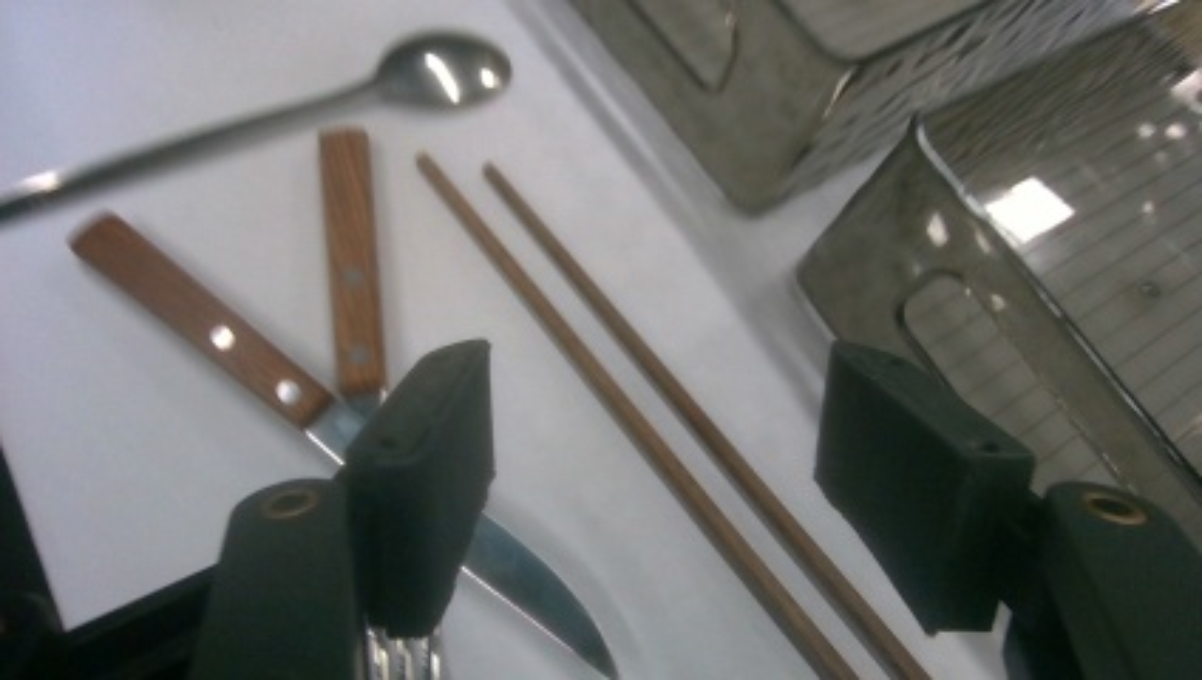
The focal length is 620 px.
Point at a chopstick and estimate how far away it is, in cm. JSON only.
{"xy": [786, 613], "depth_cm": 18.1}
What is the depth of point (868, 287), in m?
0.190
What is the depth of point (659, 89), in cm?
23.5
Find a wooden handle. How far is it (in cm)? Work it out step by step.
Pixel: (111, 247)
Endpoints: (187, 337), (217, 300)
Size in the image = √((217 − 187)² + (337 − 300)²) = 48 px
True size ≈ 1.4 cm
Depth = focal length × true size / size in the image = 620 × 1.4 / 48 = 18.1 cm
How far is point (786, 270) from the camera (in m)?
0.226
